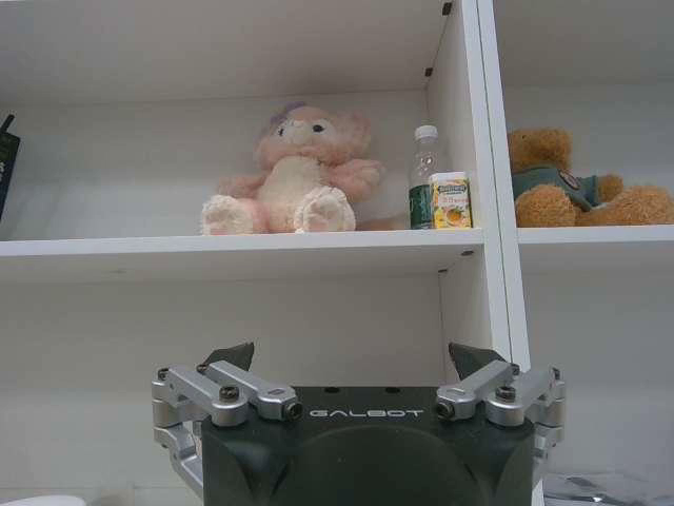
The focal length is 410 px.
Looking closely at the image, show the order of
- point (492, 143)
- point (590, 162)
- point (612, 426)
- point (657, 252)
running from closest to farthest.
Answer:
point (492, 143) → point (657, 252) → point (612, 426) → point (590, 162)

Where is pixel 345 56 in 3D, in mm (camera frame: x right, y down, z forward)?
(22, -321, 659)

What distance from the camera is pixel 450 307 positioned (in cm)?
61.6

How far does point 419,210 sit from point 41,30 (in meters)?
0.597

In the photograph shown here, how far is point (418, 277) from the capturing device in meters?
0.685

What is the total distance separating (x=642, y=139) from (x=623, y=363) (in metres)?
0.391

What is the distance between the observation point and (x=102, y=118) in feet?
2.511

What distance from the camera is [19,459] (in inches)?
26.06

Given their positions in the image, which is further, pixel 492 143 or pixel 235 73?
pixel 235 73

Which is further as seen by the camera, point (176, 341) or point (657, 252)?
point (176, 341)

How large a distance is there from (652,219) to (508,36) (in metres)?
0.339

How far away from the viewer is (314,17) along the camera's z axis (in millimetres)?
574

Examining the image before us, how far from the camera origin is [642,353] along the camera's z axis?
654mm

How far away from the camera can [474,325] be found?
0.496 metres

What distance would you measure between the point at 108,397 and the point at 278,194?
444 mm

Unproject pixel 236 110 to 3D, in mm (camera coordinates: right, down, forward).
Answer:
(-177, -269, 756)

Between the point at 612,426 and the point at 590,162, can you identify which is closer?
the point at 612,426

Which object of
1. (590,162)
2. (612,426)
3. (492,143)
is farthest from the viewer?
(590,162)

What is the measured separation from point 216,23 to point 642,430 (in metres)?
0.883

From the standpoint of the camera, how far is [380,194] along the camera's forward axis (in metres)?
0.719

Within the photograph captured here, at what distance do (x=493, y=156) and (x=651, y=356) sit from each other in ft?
1.512

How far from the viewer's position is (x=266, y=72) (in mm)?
692

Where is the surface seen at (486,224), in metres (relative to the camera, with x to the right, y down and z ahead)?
(0.171, -0.036, 0.458)
